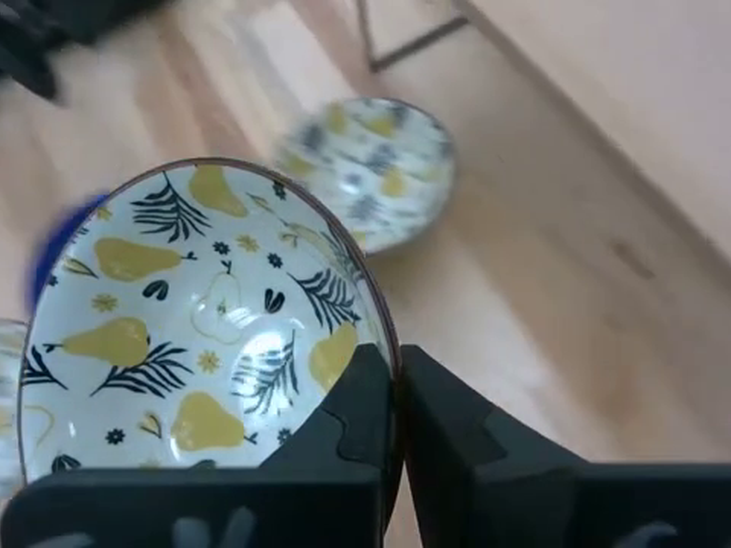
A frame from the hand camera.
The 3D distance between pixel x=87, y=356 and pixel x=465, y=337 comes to 0.222 meters.
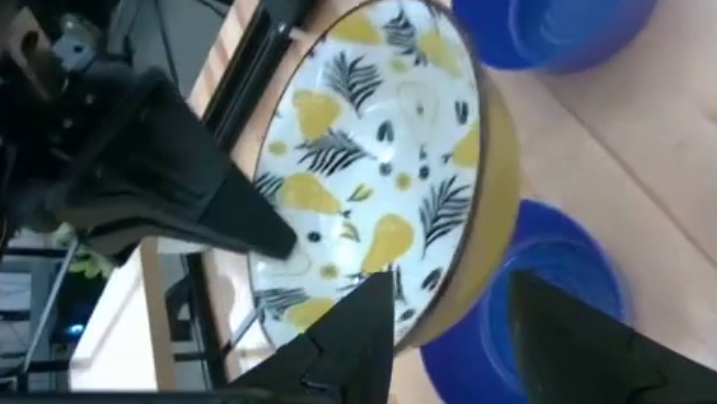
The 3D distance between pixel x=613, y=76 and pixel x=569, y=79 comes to 0.027 meters.
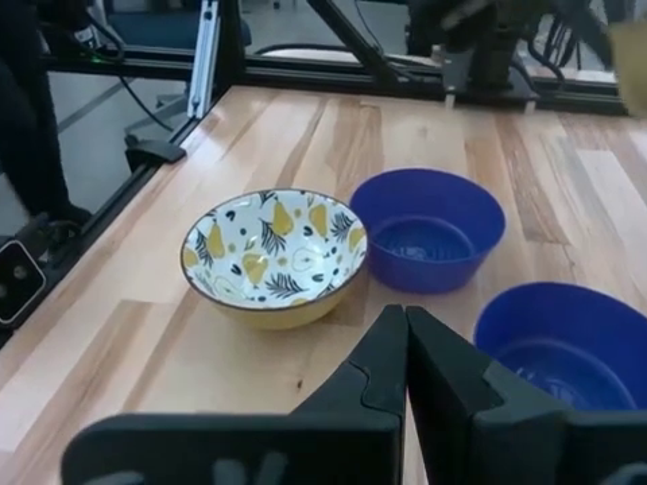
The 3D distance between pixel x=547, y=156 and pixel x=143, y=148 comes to 0.446 meters.
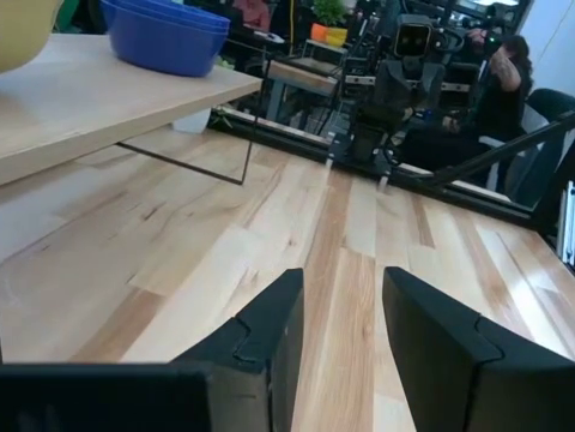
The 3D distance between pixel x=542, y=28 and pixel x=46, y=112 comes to 4.180 meters.
